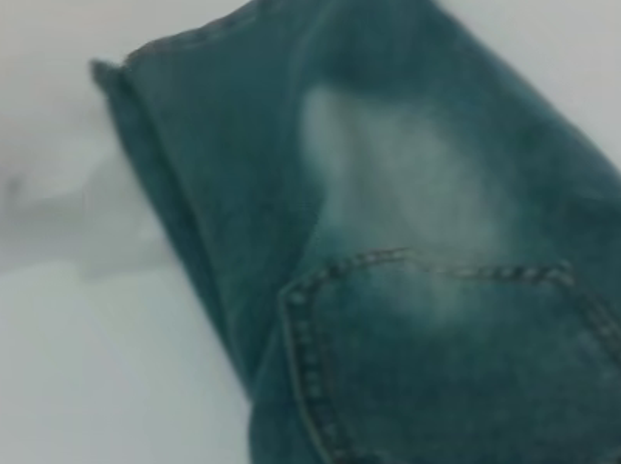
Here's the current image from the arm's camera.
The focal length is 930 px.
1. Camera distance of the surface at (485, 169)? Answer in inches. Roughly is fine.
16
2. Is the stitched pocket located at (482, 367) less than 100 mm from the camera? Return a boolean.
False
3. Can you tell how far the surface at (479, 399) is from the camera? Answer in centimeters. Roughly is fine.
34
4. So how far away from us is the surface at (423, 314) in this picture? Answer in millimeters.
372
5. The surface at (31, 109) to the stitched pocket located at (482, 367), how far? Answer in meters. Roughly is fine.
0.34
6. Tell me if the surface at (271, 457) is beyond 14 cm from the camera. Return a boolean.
True
